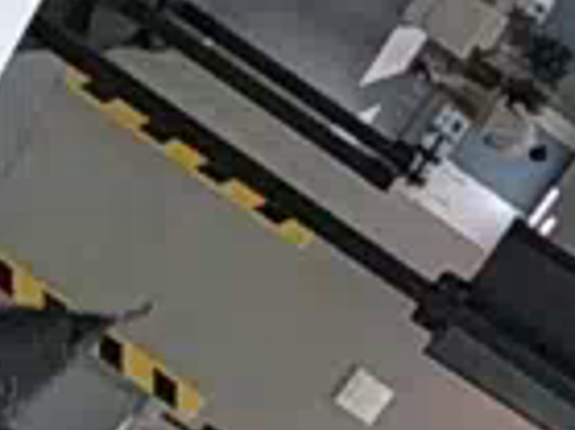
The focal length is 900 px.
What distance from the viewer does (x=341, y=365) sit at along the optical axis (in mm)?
2451

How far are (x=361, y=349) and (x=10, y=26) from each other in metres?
1.930

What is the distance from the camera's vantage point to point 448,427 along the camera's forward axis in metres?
2.397

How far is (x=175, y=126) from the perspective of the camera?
5.625ft

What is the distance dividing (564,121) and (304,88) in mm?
8641

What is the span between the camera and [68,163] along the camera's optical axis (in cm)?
256.3

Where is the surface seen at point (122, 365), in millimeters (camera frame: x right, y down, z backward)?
(-427, 414, -2638)

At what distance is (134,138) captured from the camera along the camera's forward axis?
8.182 feet

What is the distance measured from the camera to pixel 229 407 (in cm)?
257.0

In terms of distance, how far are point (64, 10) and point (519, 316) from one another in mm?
1376

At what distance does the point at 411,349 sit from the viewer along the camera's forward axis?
2.386 m

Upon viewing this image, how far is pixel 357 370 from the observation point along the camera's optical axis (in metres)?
2.441

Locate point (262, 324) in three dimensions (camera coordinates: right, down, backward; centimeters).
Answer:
(-5.1, 29.4, -249.3)

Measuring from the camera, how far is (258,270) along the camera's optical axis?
97.17 inches

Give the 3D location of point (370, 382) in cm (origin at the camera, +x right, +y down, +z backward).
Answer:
(23.0, 45.2, -243.7)
